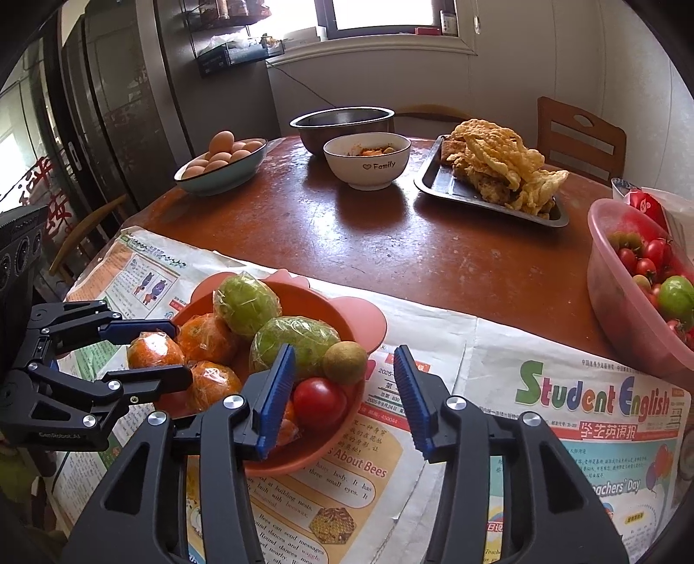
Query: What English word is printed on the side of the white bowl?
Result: Family
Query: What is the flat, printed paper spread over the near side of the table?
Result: It is a newspaper for students learning English.
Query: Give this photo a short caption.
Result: Robot grippers at a food-covered table
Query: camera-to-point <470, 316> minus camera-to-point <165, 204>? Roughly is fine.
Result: approximately -249 millimetres
